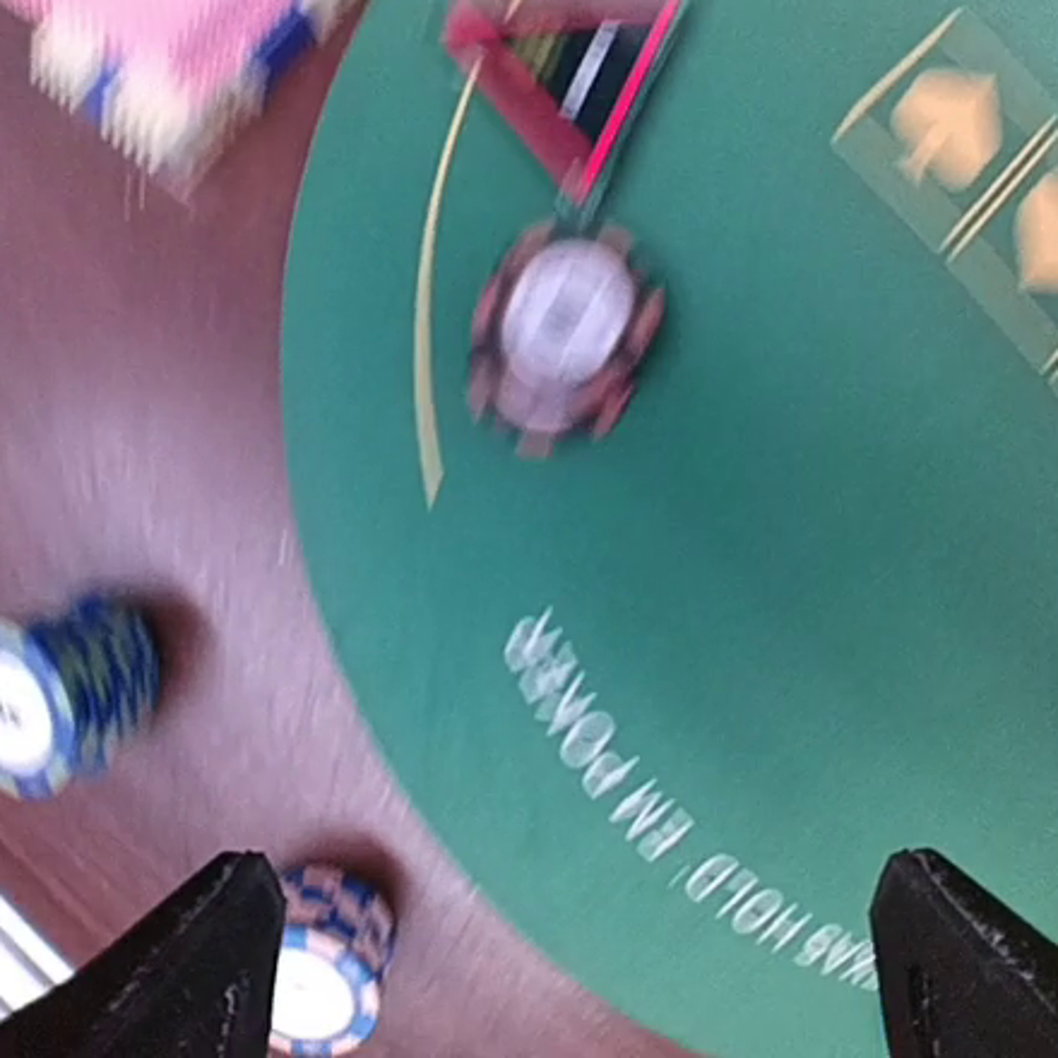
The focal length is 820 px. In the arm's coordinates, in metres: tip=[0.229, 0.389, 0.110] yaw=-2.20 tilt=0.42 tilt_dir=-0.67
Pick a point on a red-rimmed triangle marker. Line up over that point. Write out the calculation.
Red-rimmed triangle marker: at (566, 66)
Where the gripper would land: (570, 701)
Error right in the picture ≈ 0.002 m
Error up in the picture ≈ 0.154 m
Picture right, in the arm's axes = (cos(yaw), sin(yaw)) = (cos(-2.20), sin(-2.20)) = (-0.589, -0.808)
Picture up, in the arm's axes = (-sin(yaw), cos(yaw)) = (0.808, -0.589)
Move = error right × picture right + error up × picture up = 0.002 × (-0.589, -0.808) + 0.154 × (0.808, -0.589) = (0.123, -0.092) m
Target = tip + move = (0.229, 0.389) + (0.123, -0.092) = (0.352, 0.297) m
Length of the move = √(0.123² + (-0.092)²) = 0.154 m
Lined up already (within 0.02 m)? 0.154 ≥ 0.02, so no
